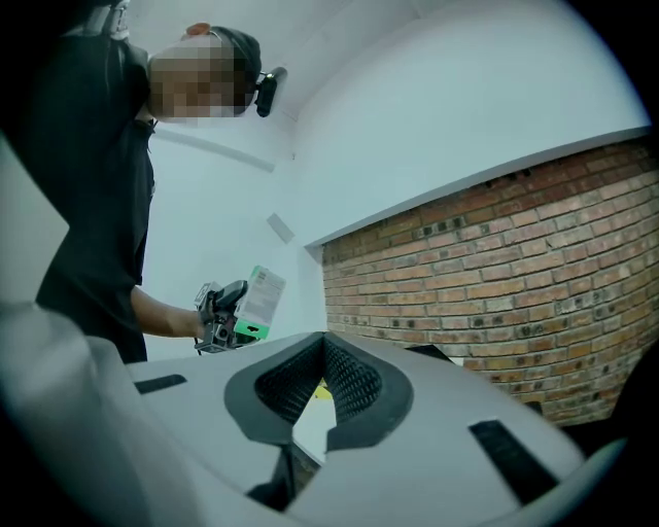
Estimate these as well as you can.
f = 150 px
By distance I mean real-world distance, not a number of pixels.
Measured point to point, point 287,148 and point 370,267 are 137.8 cm apart.
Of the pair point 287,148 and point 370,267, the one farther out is point 287,148.
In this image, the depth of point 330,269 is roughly 110.1 cm.
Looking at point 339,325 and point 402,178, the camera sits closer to point 402,178.
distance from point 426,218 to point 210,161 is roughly 147.5 cm
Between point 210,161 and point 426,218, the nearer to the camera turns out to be point 426,218.
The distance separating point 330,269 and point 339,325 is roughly 39.5 cm.
